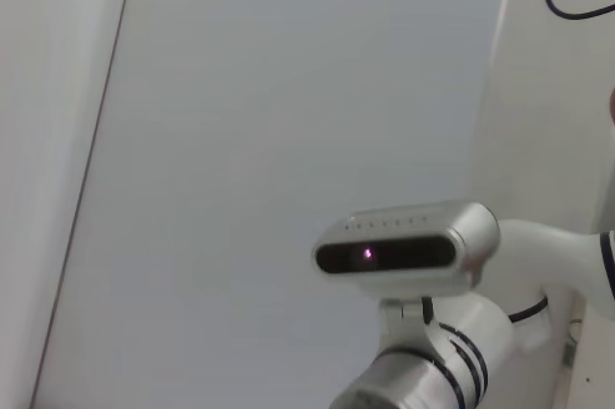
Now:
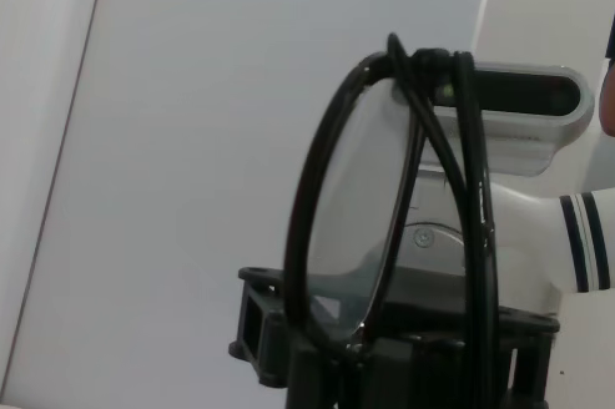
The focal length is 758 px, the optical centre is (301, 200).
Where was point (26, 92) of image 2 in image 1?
[56, 104]
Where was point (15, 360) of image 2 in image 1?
[46, 367]
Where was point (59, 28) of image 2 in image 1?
[87, 41]
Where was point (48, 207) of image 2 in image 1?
[76, 216]
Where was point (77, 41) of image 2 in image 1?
[105, 54]
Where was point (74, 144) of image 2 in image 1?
[102, 154]
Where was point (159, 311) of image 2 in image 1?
[185, 317]
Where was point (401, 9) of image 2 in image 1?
[422, 17]
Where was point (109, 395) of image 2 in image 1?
[137, 401]
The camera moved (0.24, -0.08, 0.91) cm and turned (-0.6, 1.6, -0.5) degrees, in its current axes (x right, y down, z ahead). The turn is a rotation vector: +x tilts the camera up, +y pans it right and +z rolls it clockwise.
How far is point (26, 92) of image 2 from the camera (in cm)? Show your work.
Same point in image 1: (56, 104)
Lens distortion: small
With the camera's turn undone = (56, 104) rotated by (0.6, -1.6, 0.5) degrees = (33, 93)
Shift in x = 33 − 26 = 7 px, too small to triangulate
Depth ≈ 69.0 cm
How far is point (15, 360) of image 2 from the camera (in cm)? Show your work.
Same point in image 1: (46, 367)
Lens distortion: small
With the camera's turn undone = (46, 367) rotated by (0.6, -1.6, 0.5) degrees = (21, 358)
Shift in x = 21 − 15 = 6 px, too small to triangulate
Depth ≈ 76.4 cm
